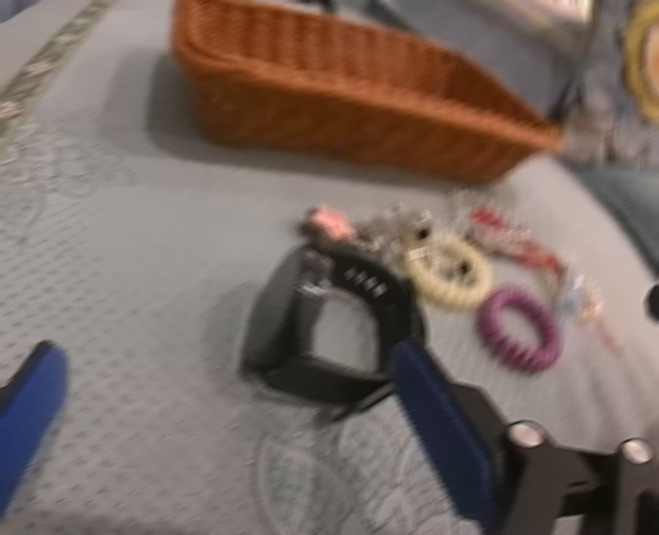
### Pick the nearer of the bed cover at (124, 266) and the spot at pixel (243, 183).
Should be the bed cover at (124, 266).

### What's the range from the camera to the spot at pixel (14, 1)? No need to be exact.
Its depth is about 51 cm.

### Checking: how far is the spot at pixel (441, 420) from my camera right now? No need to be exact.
Roughly 9 cm.

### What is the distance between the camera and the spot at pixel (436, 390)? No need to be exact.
It's 10 cm away.

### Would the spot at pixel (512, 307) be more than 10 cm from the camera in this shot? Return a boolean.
true

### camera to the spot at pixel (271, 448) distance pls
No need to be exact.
The spot at pixel (271, 448) sits about 13 cm away.

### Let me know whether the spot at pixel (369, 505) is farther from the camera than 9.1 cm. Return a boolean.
true

